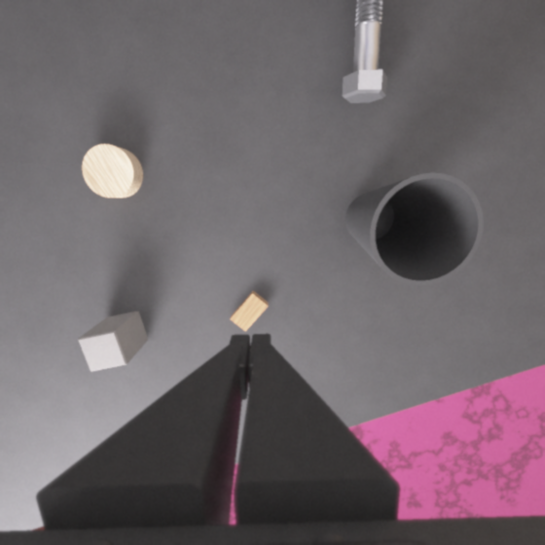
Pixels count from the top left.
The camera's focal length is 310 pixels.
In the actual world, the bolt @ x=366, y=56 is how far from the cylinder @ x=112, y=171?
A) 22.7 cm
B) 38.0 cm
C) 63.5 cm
A) 22.7 cm
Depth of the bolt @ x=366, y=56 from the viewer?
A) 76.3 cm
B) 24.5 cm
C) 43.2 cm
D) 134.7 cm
B) 24.5 cm
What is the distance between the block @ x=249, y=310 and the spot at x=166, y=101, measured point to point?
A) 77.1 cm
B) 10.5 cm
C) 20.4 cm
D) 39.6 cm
C) 20.4 cm
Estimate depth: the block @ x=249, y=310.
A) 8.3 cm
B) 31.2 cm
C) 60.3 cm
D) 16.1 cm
B) 31.2 cm
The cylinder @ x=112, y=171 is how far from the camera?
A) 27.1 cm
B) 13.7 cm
A) 27.1 cm
